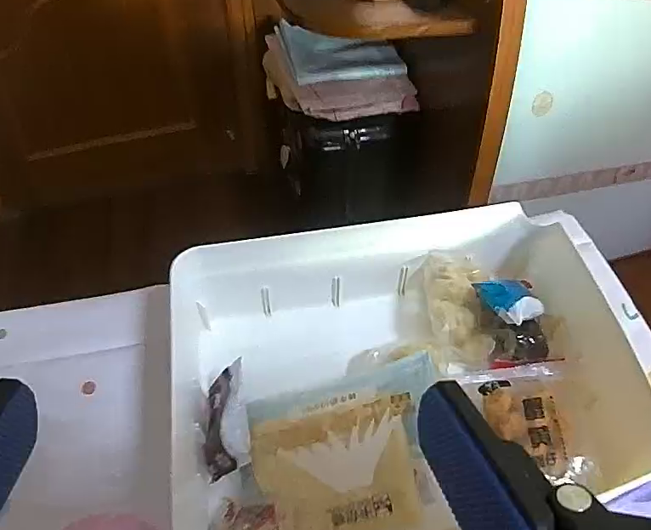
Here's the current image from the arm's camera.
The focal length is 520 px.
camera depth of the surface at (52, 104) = 1269 mm
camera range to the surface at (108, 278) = 1330 mm
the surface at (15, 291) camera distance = 1276 mm
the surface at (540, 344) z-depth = 400 mm
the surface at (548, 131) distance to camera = 949 mm
